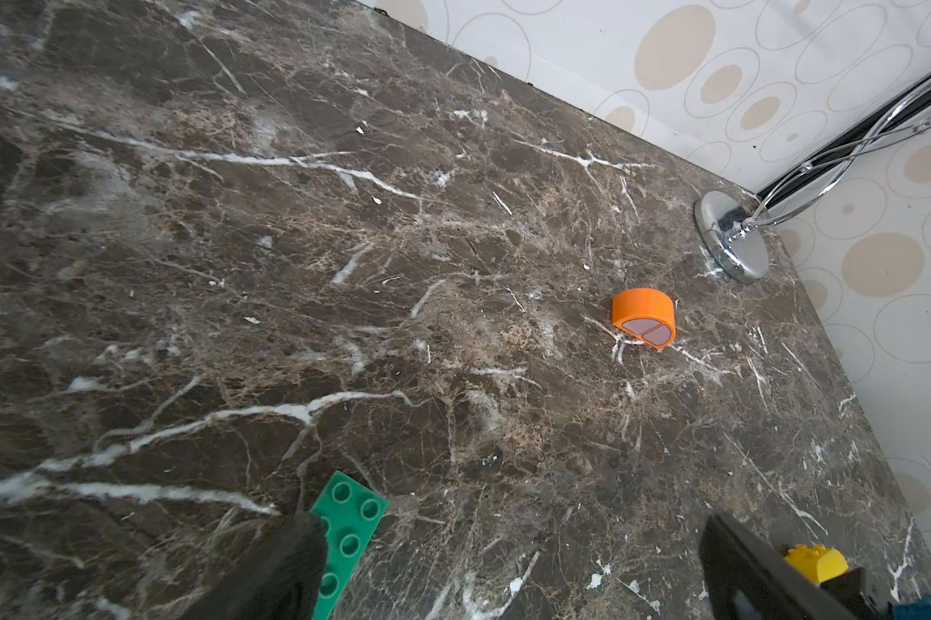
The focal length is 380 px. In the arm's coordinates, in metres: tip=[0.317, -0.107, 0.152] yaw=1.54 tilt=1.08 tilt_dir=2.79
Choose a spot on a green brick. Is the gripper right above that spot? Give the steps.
Green brick: at (351, 509)
Spot straight below the gripper: (376, 545)
Gap right in the image: about -0.019 m
Gap up in the image: about 0.013 m
Image right, in the arm's axes = (cos(yaw), sin(yaw)) = (cos(1.54), sin(1.54)) = (0.031, 1.000)
Image up, in the arm's axes = (-sin(yaw), cos(yaw)) = (-1.000, 0.031)
Move = gap right * image right + gap up * image up = -0.019 * (0.031, 1.000) + 0.013 * (-1.000, 0.031) = (-0.014, -0.019) m
Goal = tip + move = (0.317, -0.107) + (-0.014, -0.019) = (0.303, -0.126) m
Length of the move = sqrt((-0.014)^2 + (-0.019)^2) = 0.024 m
Lined up (within 0.02 m)? 0.024 >= 0.02, so no
